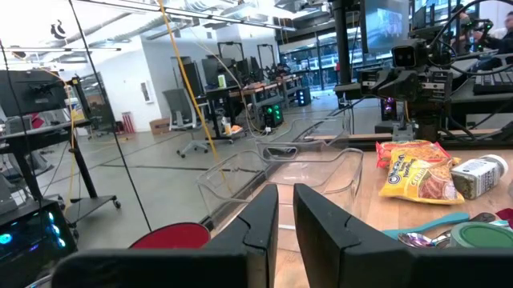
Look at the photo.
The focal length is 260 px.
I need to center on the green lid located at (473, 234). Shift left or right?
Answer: right
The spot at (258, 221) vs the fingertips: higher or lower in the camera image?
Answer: lower
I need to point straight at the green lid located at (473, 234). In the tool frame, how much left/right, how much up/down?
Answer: 15.6 centimetres to the right and 7.7 centimetres down
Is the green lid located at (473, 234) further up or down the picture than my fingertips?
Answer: down
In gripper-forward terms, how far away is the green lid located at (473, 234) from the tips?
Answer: roughly 6.7 centimetres
